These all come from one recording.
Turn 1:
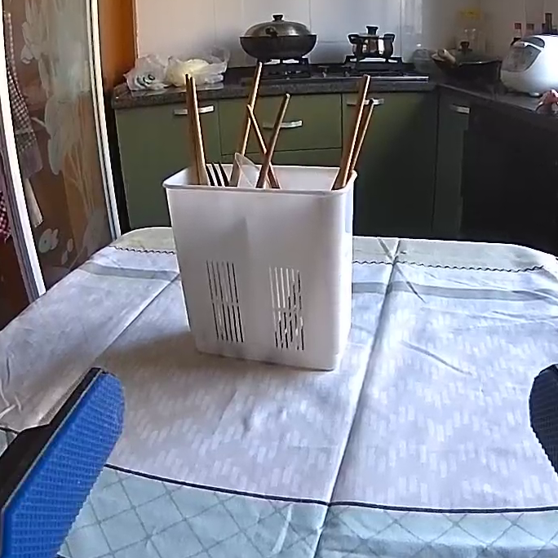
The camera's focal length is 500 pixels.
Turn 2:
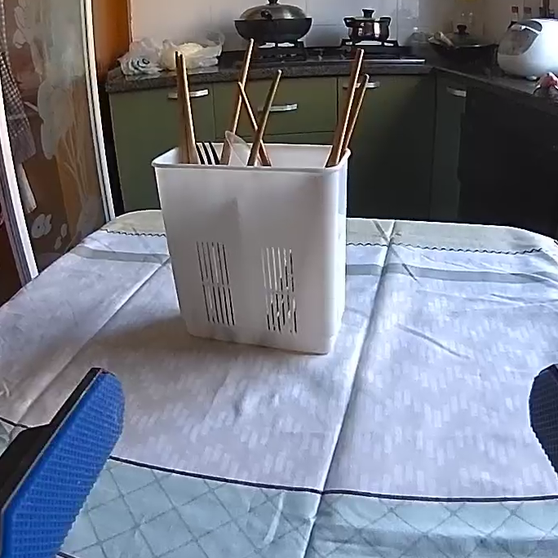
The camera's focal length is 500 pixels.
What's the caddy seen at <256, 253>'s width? Roughly 0.140 metres
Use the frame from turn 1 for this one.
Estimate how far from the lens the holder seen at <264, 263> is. Roughly 0.376 metres
